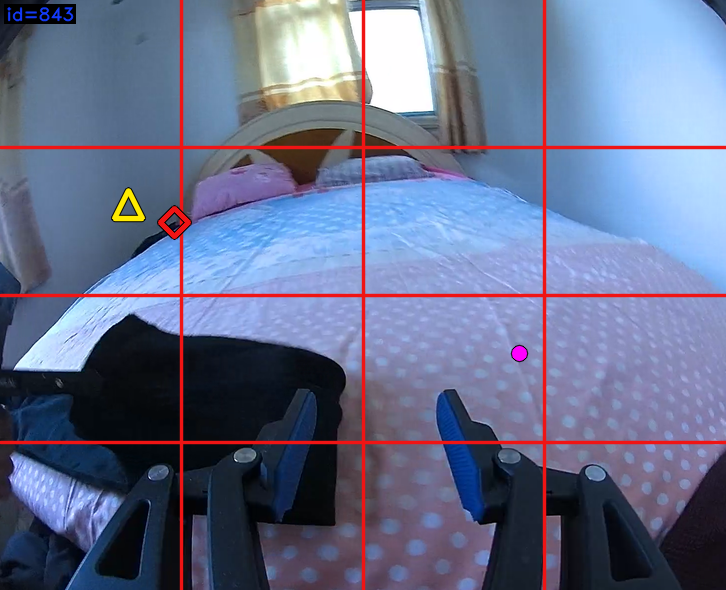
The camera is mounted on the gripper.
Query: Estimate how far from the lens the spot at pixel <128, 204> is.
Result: About 1.73m.
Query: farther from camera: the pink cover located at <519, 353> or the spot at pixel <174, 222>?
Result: The spot at pixel <174, 222>.
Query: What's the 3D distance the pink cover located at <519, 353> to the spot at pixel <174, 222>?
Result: 2.28m or so.
